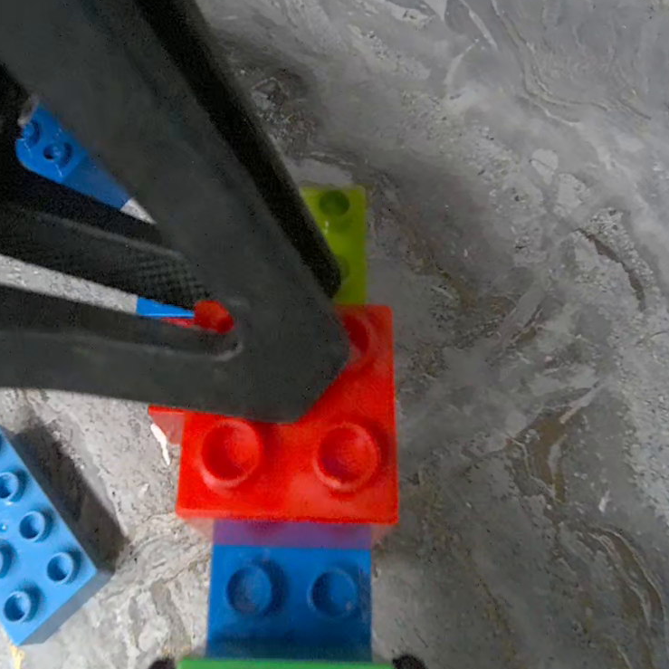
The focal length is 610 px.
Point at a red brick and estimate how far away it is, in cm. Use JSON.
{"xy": [291, 459], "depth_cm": 8.8}
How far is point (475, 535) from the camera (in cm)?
21.4
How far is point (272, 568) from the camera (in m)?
0.103
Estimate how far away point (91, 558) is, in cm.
20.1
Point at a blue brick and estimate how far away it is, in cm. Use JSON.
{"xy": [288, 596], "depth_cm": 10.2}
